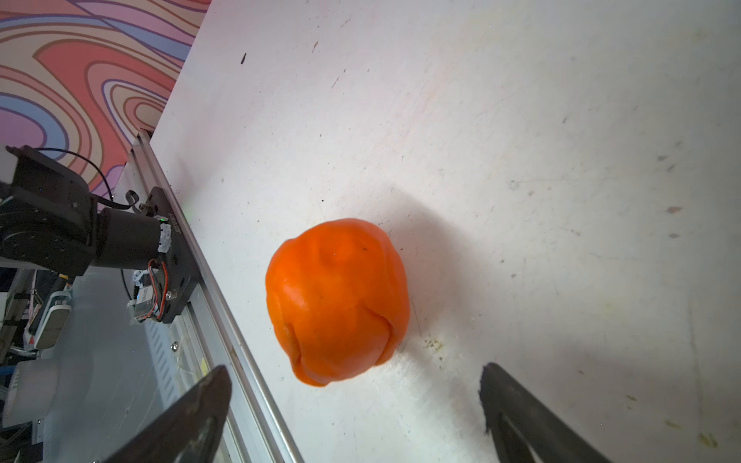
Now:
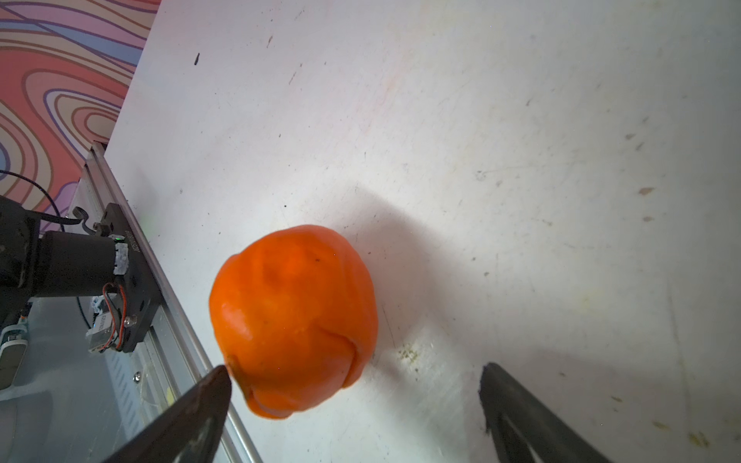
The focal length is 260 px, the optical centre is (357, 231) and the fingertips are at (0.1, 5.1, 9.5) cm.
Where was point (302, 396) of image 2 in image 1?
[344, 365]
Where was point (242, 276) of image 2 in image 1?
[301, 256]
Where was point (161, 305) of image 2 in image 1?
[199, 282]
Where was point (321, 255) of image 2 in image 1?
[367, 245]
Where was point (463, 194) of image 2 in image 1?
[495, 200]
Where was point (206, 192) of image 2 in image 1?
[247, 183]
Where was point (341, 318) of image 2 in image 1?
[383, 301]
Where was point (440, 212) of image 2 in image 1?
[472, 215]
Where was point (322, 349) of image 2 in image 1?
[366, 326]
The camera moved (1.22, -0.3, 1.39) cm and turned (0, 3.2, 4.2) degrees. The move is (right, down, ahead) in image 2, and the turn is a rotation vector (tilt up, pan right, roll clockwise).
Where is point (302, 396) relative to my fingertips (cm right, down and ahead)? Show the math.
Same point in image 1: (344, 365)
Lens distortion: small
Without the rotation = (344, 365) rotated by (0, -3.2, -4.2) degrees = (339, 367)
Disparity in x = 339 − 302 = 37 px
Pixels from centre = 339 − 357 = -18 px
Depth = (focal length × move right − pixels from centre × move ahead) / disparity = (260 × 1.22 − (-18) × 1.39) / 37 = (317.2 − (-25.02)) / 37 = 342.22 / 37 = 9.2 cm
Right of the camera ≈ -1.9 cm
Down from the camera ≈ 5.5 cm
Offset = (right, down, depth) − fingertips = (-1.9, 5.5, 9.2) − (0.1, 5.1, 9.5) = (-2.0, 0.4, -0.3) cm
If I closed now, would that point be between the fingertips? yes
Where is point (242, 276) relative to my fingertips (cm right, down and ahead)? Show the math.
Same point in image 1: (301, 256)
Lens distortion: small
Without the rotation = (301, 256) rotated by (0, -3.2, -4.2) degrees = (288, 261)
Disparity in x = 288 − 242 = 46 px
Pixels from centre = 288 − 357 = -69 px
Depth = (focal length × move right − pixels from centre × move ahead) / disparity = (260 × 1.22 − (-69) × 1.39) / 46 = (317.2 − (-95.91)) / 46 = 413.11 / 46 = 9.0 cm
Right of the camera = (x − centre x) × depth / focal length = (242 − 357) × 9.0 / 260 = -4.0 cm
Down from the camera = (y − centre y) × depth / focal length = (276 − 231) × 9.0 / 260 = 1.6 cm
Offset = (right, down, depth) − fingertips = (-4.0, 1.6, 9.0) − (0.1, 5.1, 9.5) = (-4.1, -3.5, -0.5) cm
If I closed now, would that point be between the fingertips? no
